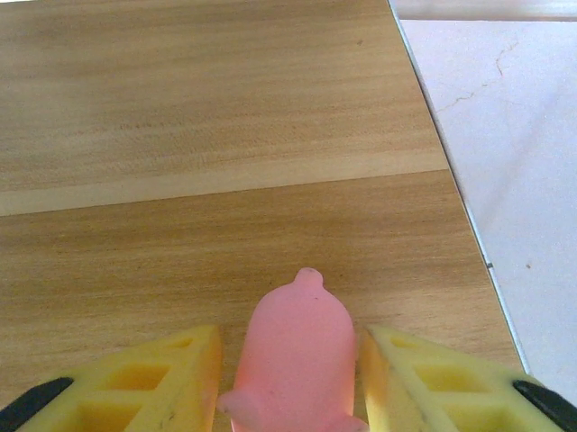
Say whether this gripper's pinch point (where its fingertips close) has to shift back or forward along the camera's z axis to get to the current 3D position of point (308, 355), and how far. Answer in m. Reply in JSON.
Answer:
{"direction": "back", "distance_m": 0.018}

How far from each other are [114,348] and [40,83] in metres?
0.122

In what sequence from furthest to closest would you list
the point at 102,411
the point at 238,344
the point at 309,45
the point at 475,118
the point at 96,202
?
the point at 475,118 > the point at 309,45 > the point at 96,202 > the point at 238,344 > the point at 102,411

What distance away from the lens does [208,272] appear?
11.7cm

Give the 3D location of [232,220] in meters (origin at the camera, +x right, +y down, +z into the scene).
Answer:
(-0.019, 0.002, 0.125)

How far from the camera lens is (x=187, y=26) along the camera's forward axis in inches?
6.59

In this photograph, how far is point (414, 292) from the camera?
4.47 inches

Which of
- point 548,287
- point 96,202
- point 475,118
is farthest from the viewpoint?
point 475,118

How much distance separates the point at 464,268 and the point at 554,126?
32.1cm

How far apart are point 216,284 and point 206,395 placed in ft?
0.131

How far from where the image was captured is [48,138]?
14.0 centimetres

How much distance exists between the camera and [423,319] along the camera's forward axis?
0.110 meters

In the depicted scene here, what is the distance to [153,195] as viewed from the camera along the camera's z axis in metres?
0.129

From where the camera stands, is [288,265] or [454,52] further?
[454,52]

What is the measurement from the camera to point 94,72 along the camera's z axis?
0.155 metres

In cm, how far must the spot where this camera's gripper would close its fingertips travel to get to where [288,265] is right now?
2.9

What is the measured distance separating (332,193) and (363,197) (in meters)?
0.011

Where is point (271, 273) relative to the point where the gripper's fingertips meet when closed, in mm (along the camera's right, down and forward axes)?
(-6, -15, 22)

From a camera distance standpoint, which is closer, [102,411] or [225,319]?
[102,411]

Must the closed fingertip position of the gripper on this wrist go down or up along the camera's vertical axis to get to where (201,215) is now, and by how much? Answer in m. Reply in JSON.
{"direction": "up", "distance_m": 0.034}

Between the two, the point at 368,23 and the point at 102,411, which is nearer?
the point at 102,411

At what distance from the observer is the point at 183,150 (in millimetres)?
137

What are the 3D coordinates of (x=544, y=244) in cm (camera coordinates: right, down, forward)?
(21.5, 2.4, 29.2)

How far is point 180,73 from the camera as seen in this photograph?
0.155 m

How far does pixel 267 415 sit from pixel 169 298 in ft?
0.182

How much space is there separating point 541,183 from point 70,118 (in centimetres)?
36.2

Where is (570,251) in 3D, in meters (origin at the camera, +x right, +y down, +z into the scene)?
(0.234, 0.029, 0.289)
